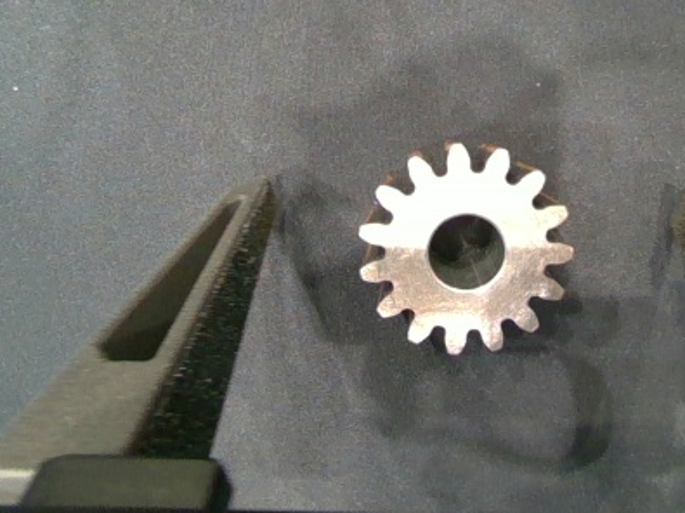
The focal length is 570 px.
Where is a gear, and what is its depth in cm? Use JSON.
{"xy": [469, 252], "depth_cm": 13.1}
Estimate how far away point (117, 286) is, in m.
0.14
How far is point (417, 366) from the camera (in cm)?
14.2
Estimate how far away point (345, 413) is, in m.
0.14
